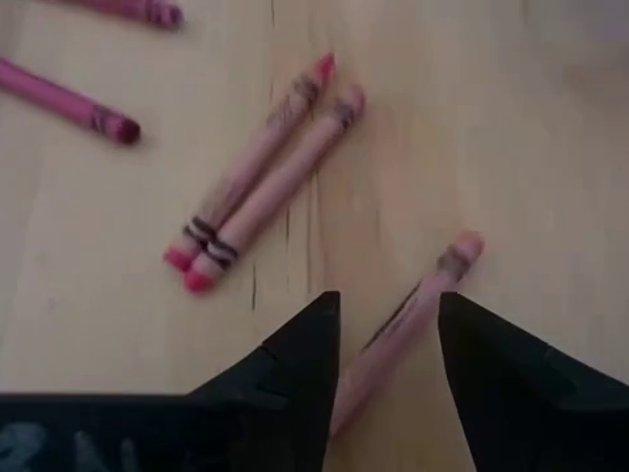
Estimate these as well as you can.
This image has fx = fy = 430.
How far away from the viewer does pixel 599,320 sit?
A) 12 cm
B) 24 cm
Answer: A
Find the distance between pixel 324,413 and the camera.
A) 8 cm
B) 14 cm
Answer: A
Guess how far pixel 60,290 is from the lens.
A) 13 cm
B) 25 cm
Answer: A
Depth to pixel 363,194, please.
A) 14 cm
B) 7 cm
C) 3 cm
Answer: A
